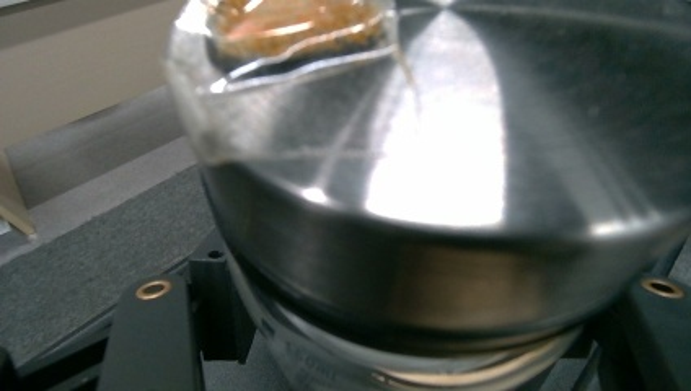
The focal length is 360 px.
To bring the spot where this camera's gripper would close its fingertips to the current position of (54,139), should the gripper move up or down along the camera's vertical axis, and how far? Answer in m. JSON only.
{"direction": "up", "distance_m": 0.252}

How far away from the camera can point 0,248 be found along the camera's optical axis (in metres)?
1.082

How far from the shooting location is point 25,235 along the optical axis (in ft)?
3.667

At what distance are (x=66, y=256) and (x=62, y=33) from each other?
667mm

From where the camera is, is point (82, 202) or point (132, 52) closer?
point (132, 52)

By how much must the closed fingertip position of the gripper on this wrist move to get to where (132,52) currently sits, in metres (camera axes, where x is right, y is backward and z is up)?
(-0.701, -1.025, 0.472)

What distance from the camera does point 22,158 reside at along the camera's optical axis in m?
1.431

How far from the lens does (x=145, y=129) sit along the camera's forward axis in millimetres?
1559

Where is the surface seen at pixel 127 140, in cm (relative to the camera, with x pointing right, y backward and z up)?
(-93.7, -151.2, 23.6)

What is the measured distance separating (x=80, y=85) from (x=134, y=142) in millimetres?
459

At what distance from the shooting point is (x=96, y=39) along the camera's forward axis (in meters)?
1.046

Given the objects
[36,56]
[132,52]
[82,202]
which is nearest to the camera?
[36,56]

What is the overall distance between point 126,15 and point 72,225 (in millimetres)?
731

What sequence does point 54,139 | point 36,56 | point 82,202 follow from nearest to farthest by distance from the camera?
1. point 36,56
2. point 82,202
3. point 54,139

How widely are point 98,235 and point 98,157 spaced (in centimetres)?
45.0

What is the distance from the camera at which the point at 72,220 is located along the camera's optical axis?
48.76 inches

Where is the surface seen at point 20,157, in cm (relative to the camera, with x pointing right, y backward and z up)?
(-133.1, -143.6, 15.8)

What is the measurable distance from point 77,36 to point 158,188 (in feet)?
1.735

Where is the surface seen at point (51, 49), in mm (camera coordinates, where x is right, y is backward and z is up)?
(-817, -974, 406)

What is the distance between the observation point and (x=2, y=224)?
1067 mm

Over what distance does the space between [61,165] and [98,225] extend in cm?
43.9

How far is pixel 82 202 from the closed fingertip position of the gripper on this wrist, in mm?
1534

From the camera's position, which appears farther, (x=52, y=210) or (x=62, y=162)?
(x=62, y=162)

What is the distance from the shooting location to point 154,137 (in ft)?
5.015

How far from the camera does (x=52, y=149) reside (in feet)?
4.839
